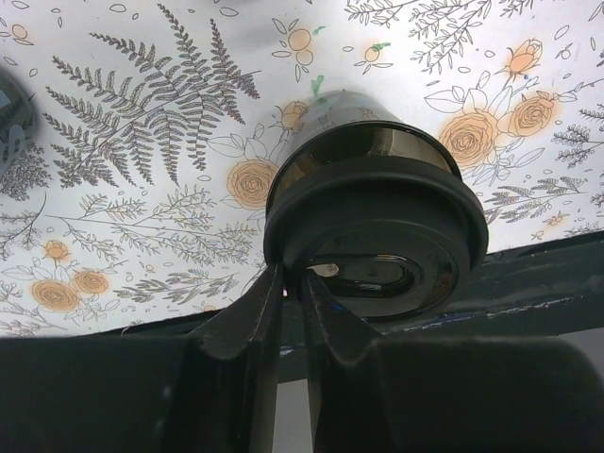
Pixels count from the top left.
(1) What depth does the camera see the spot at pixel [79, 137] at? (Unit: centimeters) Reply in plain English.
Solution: Seen from the camera, the spot at pixel [79, 137] lies at a depth of 24 centimeters.
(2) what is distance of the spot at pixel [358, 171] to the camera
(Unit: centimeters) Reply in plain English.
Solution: The spot at pixel [358, 171] appears at a camera distance of 12 centimeters.
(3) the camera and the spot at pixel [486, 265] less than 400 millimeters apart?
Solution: yes
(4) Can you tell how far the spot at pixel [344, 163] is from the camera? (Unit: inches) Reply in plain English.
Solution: In this image, the depth of the spot at pixel [344, 163] is roughly 5 inches.
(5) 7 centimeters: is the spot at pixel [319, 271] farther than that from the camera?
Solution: yes
